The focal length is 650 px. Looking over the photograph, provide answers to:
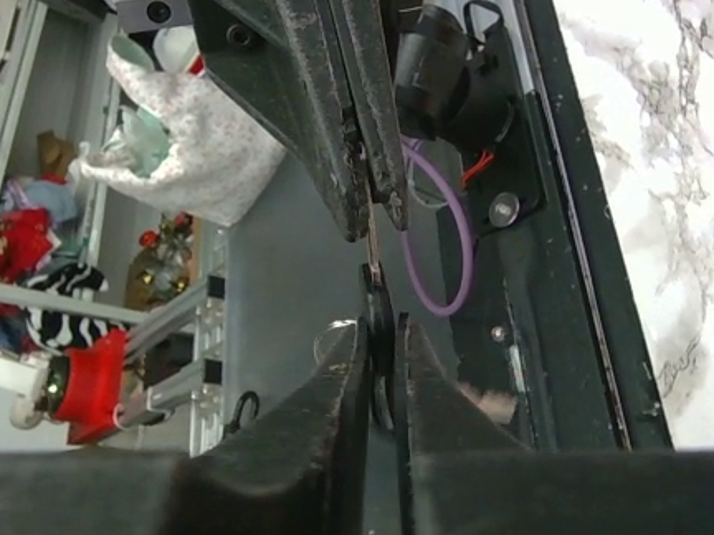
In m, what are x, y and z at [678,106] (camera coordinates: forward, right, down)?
(0.426, 0.222, -0.111)

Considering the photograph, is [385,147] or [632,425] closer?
[385,147]

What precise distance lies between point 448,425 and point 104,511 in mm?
58

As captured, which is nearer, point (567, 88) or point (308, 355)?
point (567, 88)

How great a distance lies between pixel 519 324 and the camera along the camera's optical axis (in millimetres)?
488

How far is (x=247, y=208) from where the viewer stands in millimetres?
864

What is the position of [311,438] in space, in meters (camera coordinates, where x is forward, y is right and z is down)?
(0.083, -0.006, 0.022)

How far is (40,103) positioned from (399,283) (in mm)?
2344

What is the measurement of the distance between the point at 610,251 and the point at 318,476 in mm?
417

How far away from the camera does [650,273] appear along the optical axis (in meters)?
0.416

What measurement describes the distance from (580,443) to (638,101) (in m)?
0.247

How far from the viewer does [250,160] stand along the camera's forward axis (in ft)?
2.623

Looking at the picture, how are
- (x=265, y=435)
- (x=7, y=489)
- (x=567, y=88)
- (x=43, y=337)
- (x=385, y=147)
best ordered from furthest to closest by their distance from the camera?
(x=43, y=337), (x=567, y=88), (x=385, y=147), (x=265, y=435), (x=7, y=489)

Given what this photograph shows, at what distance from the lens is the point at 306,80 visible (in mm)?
116

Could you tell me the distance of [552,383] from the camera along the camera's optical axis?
1.498 ft

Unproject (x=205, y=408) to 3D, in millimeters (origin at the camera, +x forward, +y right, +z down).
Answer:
(821, -184, 173)

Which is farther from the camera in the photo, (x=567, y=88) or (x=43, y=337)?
(x=43, y=337)

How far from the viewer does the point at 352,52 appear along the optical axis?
11.6 cm

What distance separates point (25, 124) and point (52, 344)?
3.001ft

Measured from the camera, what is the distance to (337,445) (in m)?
0.091

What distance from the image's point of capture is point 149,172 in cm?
83.6

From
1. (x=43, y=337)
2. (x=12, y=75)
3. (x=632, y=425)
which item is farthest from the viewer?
(x=12, y=75)

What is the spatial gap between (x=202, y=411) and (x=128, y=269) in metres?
1.602
